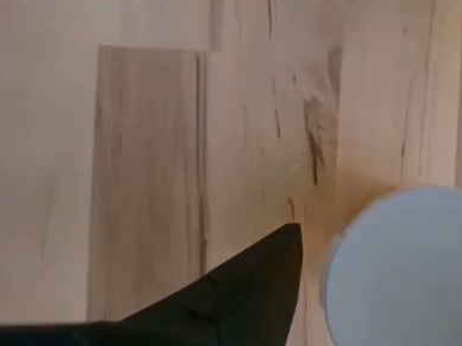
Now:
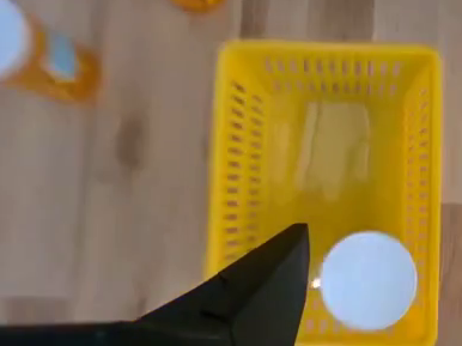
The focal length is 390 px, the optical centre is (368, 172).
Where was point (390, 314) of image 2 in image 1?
out of view
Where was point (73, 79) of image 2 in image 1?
out of view
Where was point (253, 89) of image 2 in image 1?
out of view
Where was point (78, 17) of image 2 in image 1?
out of view
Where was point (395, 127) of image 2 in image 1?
out of view
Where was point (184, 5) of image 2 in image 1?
out of view
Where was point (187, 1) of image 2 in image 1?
out of view
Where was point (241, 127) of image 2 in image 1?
out of view
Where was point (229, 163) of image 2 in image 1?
out of view
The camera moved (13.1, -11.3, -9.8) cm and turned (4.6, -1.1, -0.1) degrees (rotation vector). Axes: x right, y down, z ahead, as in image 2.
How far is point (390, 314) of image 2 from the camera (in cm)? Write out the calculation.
Match in image 1: out of view, so can't triangulate
Depth by eye ≈ 17.8 cm
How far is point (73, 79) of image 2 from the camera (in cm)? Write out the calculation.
Match in image 1: out of view, so can't triangulate
Depth by eye ≈ 23.2 cm
